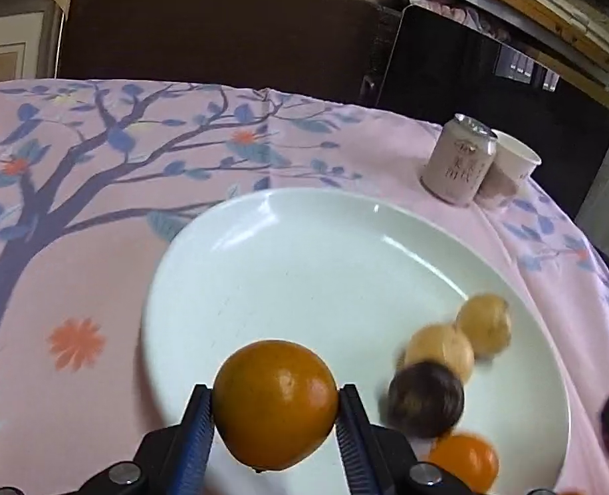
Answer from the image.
distance camera the surface at (183, 181)
(in meters) Use a full sentence.

The surface at (183, 181) is at a depth of 0.33 metres.

Could you estimate how far the surface at (180, 479) is from the camera? (in meters) Use a full sentence.

Relative to the camera, the surface at (180, 479) sits at a depth of 0.07 metres.

Am I right that the surface at (566, 348) is closer to the camera than the surface at (23, 305), or not? Reply YES or NO.

NO

Which is nearer in depth, the surface at (604, 209) or the surface at (366, 24)? Use a full sentence.

Between the surface at (604, 209) and the surface at (366, 24), the one more in the foreground is the surface at (366, 24).

Please give distance of the surface at (23, 305) from the surface at (180, 479). (in meters) Use a full sentence.

The distance separating the surface at (23, 305) and the surface at (180, 479) is roughly 0.18 metres.

